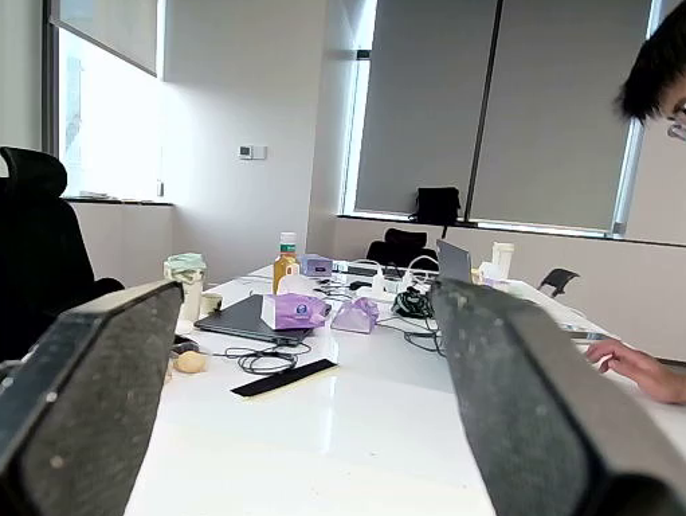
(1) So how far away from us is point (330, 355) in this picture? Answer in centimetres.
Solution: Approximately 77.9 centimeters
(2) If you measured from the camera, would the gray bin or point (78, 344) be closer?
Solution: Not in the image
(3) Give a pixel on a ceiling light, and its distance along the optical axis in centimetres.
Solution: Not in frame
(4) Point to the closed laptop.
Solution: (247, 317)
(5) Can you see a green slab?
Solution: No
(6) Point to a black office chair.
Solution: (15, 245)
(7) Give a pixel on a black strip, and its distance along the optical axis in centimetres.
Solution: (282, 378), 65.7 centimeters
